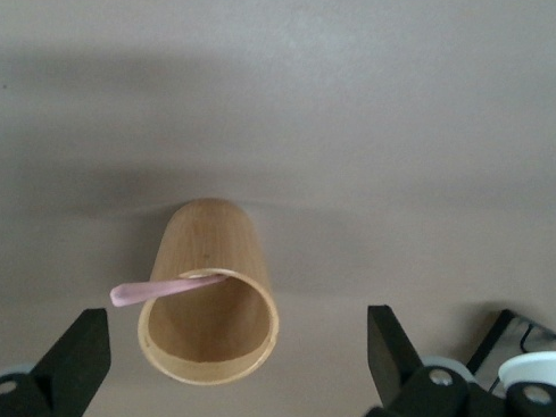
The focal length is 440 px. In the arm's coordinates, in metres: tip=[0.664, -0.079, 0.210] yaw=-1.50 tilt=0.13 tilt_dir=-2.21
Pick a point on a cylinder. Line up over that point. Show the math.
Cylinder: at (207, 255)
Where the gripper would land: (227, 175)
Error right in the picture ≈ -0.015 m
Error up in the picture ≈ -0.023 m
Picture right, in the arm's axes = (cos(yaw), sin(yaw)) = (cos(-1.50), sin(-1.50)) = (0.071, -0.997)
Picture up, in the arm's axes = (-sin(yaw), cos(yaw)) = (0.997, 0.071)
Move = error right × picture right + error up × picture up = -0.015 × (0.071, -0.997) + (-0.023) × (0.997, 0.071) = (-0.024, 0.013) m
Target = tip + move = (0.664, -0.079) + (-0.024, 0.013) = (0.640, -0.066) m
Distance to move = √((-0.024)² + 0.013²) = 0.027 m
Lined up before the move (within 0.02 m)? 0.027 ≥ 0.02, so no
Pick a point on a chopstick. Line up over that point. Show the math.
Chopstick: at (158, 291)
Where the gripper would land: (227, 175)
Error right in the picture ≈ -0.036 m
Error up in the picture ≈ -0.014 m
Picture right, in the arm's axes = (cos(yaw), sin(yaw)) = (cos(-1.50), sin(-1.50)) = (0.071, -0.997)
Picture up, in the arm's axes = (-sin(yaw), cos(yaw)) = (0.997, 0.071)
Move = error right × picture right + error up × picture up = -0.036 × (0.071, -0.997) + (-0.014) × (0.997, 0.071) = (-0.017, 0.035) m
Target = tip + move = (0.664, -0.079) + (-0.017, 0.035) = (0.647, -0.044) m
Distance to move = √((-0.017)² + 0.035²) = 0.039 m
Lined up before the move (within 0.02 m)? 0.039 ≥ 0.02, so no
